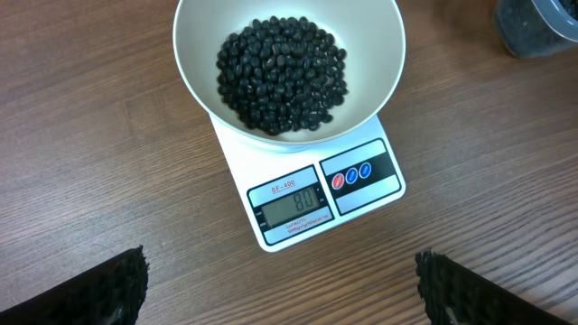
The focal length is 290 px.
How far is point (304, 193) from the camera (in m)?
0.27
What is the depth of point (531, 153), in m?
0.32
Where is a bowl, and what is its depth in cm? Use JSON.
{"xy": [364, 23], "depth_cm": 25.1}
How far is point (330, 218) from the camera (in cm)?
27.4
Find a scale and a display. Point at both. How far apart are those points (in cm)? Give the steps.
Scale: pixel (312, 185), depth ~ 27.4 cm
Display: pixel (298, 203), depth ~ 27.2 cm
Difference in the image plane ~ 2.1 cm
Depth difference = 27.4 - 27.2 = 0.2 cm
Distance = sqrt(difference in the image plane**2 + depth difference**2) = sqrt(2.1**2 + 0.2**2) = 2.1 cm
